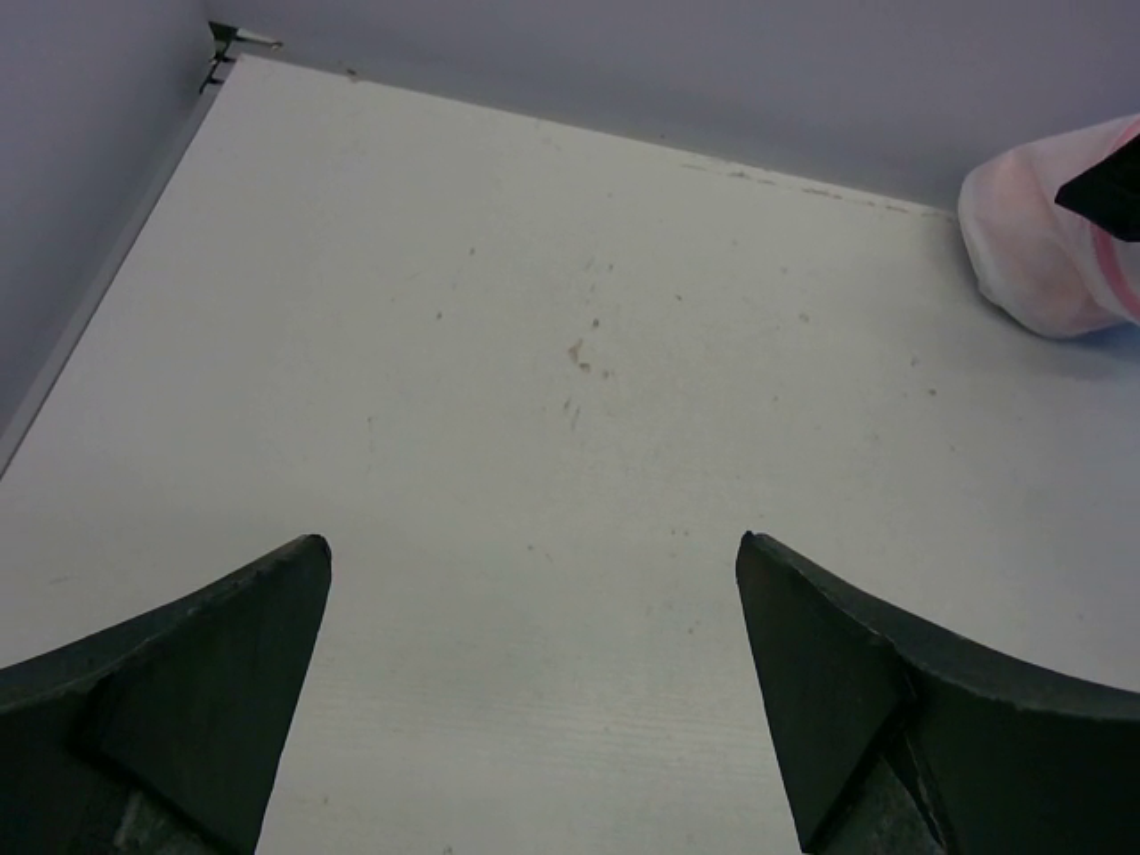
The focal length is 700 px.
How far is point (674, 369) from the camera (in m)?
0.47
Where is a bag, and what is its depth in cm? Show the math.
Location: (1051, 223)
Edge pixels: (1049, 139), (1049, 335)
Apparent size = 335 - 139 = 196 px
True size ≈ 15.0 cm
Depth = focal length × true size / apparent size = 700 × 15.0 / 196 = 53.6 cm
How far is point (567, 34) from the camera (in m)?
0.54
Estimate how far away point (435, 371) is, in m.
0.44
